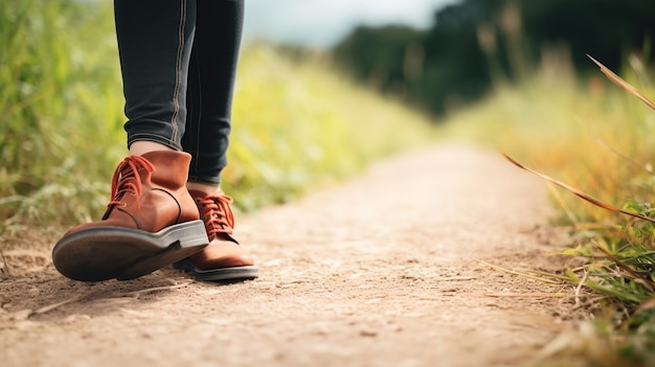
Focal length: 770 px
> Find the depth of the brown leather boot at (136,223). Use a full sentence.
Looking through the camera, the brown leather boot at (136,223) is about 1.16 m away.
> Find the depth of the boot sole at (126,251). Use a full sentence.
Looking through the camera, the boot sole at (126,251) is about 1.13 m away.
> Find the depth of point (190,215). Use a full sentence.
Looking through the camera, point (190,215) is about 1.24 m away.
> Find the depth of point (157,192). Use a full sentence.
Looking through the camera, point (157,192) is about 1.20 m away.
> Find the depth of point (147,133). Use a full sentence.
Looking through the camera, point (147,133) is about 1.21 m away.
